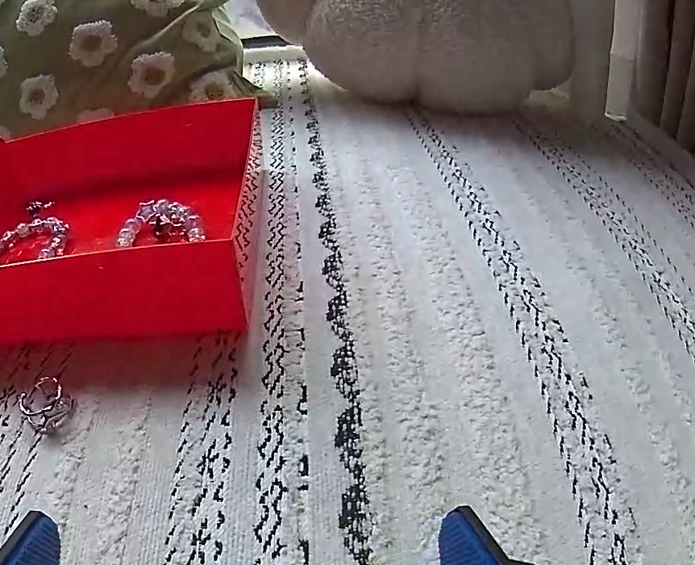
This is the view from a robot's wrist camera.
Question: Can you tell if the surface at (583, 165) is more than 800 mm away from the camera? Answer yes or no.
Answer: No.

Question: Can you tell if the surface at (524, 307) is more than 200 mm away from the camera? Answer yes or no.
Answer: Yes.

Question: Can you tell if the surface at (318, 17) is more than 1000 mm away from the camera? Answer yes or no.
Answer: No.

